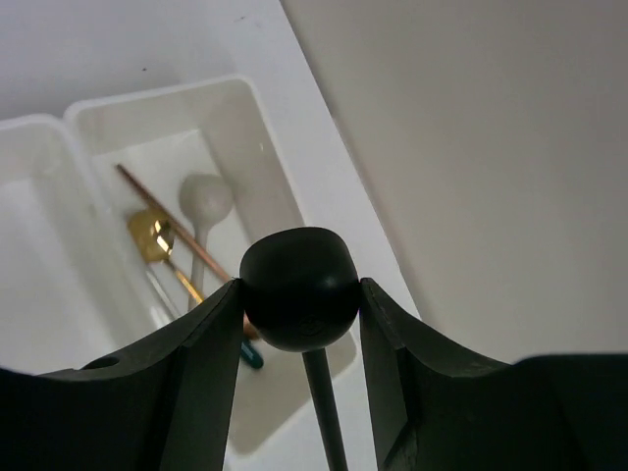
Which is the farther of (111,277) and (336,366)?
(336,366)

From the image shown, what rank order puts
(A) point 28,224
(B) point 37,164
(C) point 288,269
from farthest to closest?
(A) point 28,224 > (B) point 37,164 > (C) point 288,269

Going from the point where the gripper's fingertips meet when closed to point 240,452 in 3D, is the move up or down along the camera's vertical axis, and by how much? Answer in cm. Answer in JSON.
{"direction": "down", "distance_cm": 13.8}

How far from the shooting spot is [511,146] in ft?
1.177

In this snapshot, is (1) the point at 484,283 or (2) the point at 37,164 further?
(1) the point at 484,283

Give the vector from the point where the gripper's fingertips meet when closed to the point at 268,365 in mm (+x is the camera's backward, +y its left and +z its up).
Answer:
(-234, 42, -106)

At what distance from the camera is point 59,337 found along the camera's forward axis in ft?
0.933

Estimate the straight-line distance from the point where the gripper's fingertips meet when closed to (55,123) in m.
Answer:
0.180

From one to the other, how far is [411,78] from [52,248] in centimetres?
35.6

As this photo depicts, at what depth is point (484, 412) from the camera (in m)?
0.045

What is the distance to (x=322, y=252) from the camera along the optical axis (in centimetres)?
13.5

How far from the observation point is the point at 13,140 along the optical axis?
21.3 centimetres

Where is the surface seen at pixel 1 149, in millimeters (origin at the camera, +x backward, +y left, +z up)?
(-216, 177, 50)

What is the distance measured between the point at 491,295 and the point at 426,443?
44.4 cm

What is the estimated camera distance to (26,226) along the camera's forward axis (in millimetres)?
279

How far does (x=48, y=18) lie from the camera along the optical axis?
30.5 centimetres

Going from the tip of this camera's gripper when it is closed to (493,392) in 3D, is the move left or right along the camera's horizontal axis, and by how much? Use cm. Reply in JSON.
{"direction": "right", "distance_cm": 2.5}

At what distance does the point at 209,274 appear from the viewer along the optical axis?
360 mm

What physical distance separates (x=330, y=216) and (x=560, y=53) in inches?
10.59

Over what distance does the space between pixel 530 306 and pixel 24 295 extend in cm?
47.8

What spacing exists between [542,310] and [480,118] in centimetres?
22.2

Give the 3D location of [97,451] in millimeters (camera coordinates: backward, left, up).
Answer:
(-54, 31, -30)

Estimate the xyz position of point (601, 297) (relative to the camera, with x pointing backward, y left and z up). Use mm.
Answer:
(-372, -278, -58)

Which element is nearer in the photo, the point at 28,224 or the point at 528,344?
the point at 28,224

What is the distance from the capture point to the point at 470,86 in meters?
0.358

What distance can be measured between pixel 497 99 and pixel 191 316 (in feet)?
1.132

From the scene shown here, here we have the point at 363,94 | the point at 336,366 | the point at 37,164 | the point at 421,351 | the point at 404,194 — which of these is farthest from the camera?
the point at 404,194
